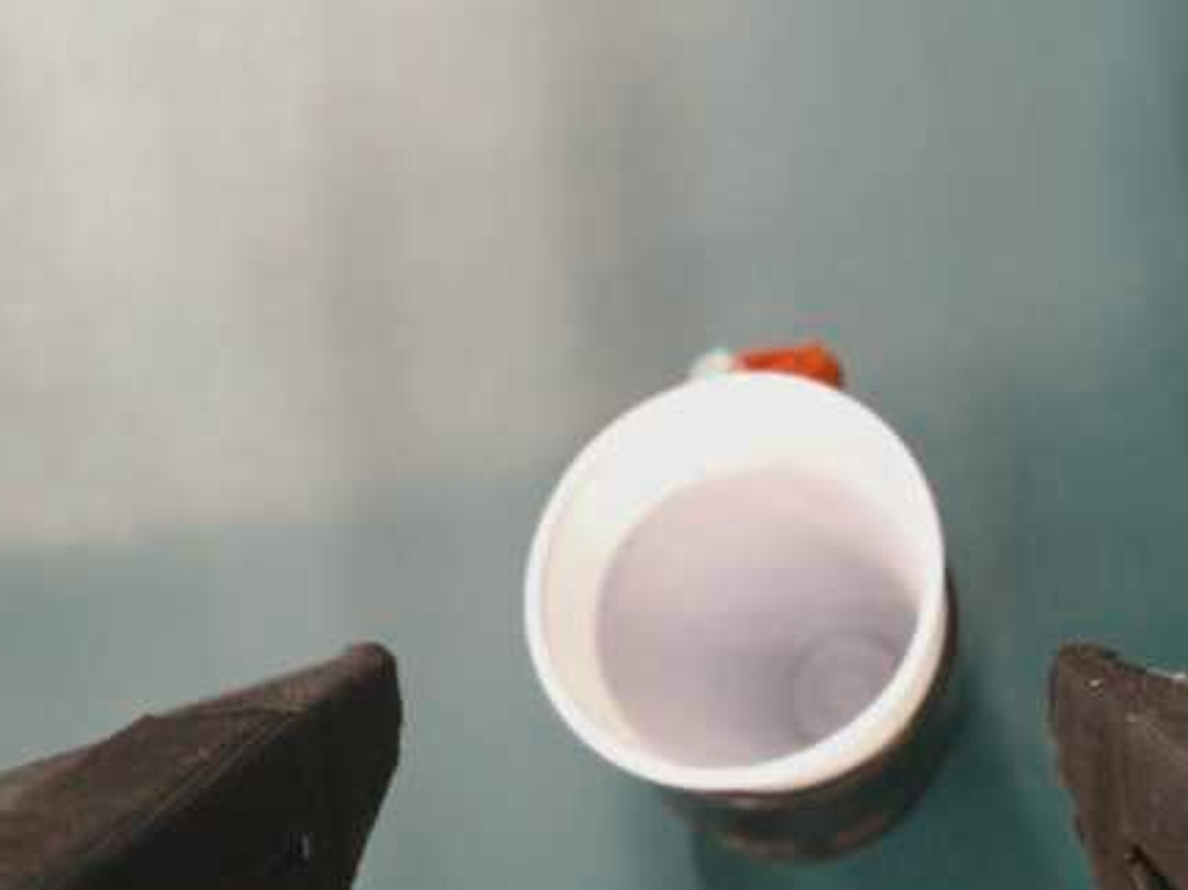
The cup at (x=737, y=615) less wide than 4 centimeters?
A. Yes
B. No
B.
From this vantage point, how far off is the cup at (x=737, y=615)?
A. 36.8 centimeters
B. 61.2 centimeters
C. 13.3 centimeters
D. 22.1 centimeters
A.
